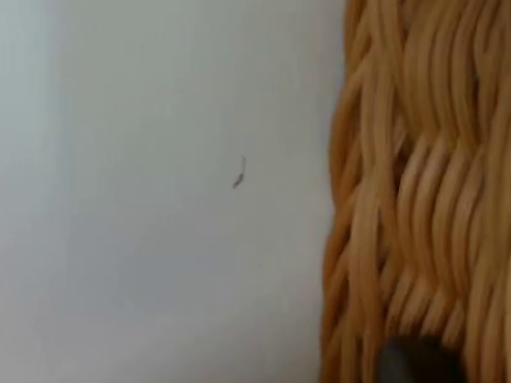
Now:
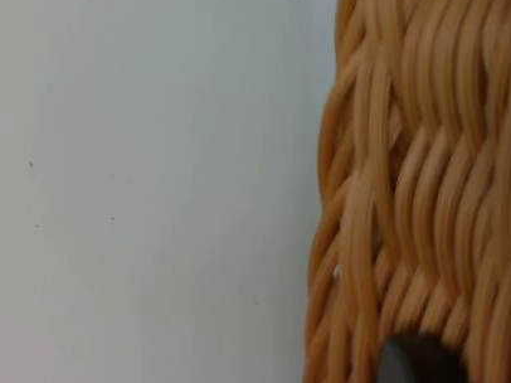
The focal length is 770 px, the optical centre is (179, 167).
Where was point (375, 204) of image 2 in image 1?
moved
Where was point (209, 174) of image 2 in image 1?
out of view
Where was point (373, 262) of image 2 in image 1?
moved
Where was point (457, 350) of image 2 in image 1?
on the gripper
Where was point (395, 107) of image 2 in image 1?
moved
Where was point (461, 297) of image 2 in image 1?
on the gripper
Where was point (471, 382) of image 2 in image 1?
on the gripper
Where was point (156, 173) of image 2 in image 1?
out of view
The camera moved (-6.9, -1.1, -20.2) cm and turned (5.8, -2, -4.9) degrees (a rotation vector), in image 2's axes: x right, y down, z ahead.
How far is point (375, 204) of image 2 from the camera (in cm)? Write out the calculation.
Same point in image 1: it moved, so can't triangulate
Depth by eye ≈ 11.6 cm
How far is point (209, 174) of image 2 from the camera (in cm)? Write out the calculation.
Same point in image 1: out of view, so can't triangulate
Depth by eye ≈ 29.3 cm
